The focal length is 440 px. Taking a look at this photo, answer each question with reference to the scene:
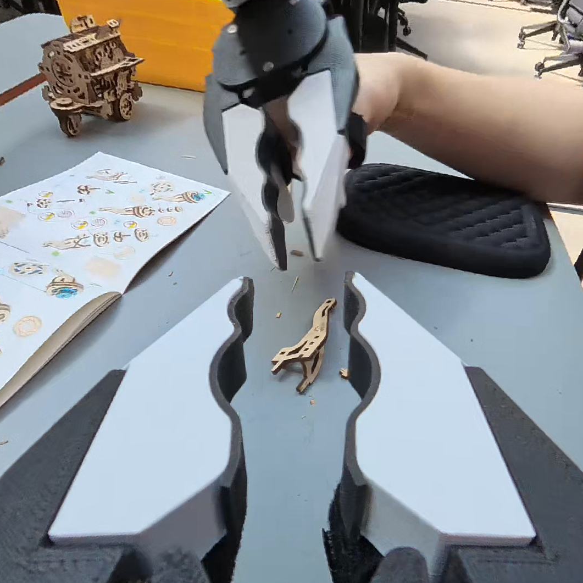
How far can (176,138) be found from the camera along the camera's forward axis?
1.559 ft

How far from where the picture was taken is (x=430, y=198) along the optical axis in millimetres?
394

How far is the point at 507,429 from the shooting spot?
77 mm

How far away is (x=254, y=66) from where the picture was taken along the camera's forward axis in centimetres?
26.1

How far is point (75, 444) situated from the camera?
3.02 inches

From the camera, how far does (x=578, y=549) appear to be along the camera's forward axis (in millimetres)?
58

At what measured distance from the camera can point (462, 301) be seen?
0.322 m

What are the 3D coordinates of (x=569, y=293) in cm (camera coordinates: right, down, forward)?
(21.7, 0.2, 34.0)

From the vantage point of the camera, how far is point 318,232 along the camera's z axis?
227mm

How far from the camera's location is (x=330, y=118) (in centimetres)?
23.6

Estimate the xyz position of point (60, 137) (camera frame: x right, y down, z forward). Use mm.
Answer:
(-228, -151, 456)
